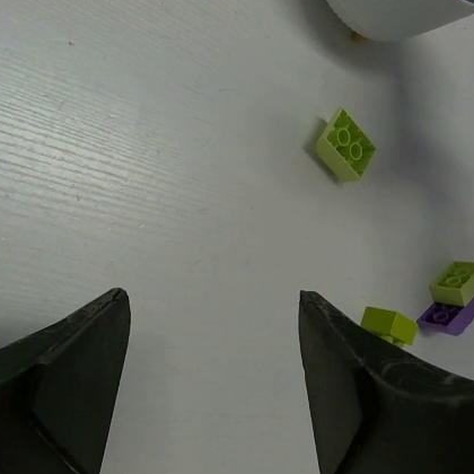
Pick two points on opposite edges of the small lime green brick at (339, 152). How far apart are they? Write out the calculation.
True span ≈ 3.7 cm
Opposite edges: (326, 165), (362, 132)
Apparent span = √((362 − 326)² + (165 − 132)²) = 49 px
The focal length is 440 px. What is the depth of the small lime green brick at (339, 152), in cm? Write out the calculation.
Distance = focal length × true span / apparent span = 440 × 3.7 / 49 = 33.2 cm
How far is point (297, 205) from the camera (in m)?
0.34
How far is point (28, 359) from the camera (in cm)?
8.6
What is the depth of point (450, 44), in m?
0.43
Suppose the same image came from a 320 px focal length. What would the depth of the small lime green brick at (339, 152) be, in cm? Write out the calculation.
Distance = focal length × true span / apparent span = 320 × 3.7 / 49 = 24.2 cm
